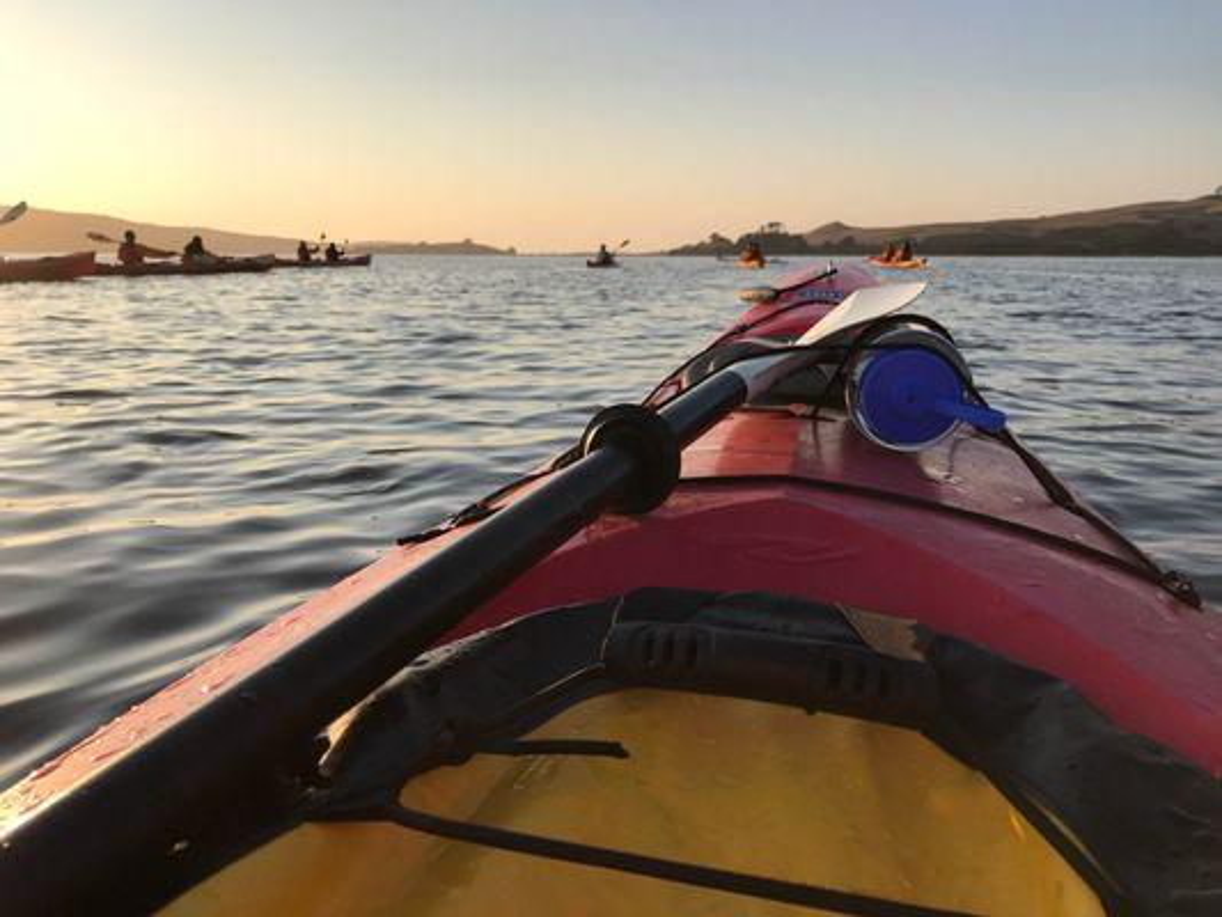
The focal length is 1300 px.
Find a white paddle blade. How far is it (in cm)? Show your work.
Location: (863, 310)
Opposite edges: (799, 340), (925, 285)
Span in pixels = √((925 − 799)² + (340 − 285)²) = 137 px
Actual span ≈ 22.0 cm
Distance = focal length × actual span ÷ span in pixels = 1300 × 22.0 ÷ 137 = 208.8 cm
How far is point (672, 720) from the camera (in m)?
1.782
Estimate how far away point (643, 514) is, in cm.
181.8
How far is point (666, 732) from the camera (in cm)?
177.8
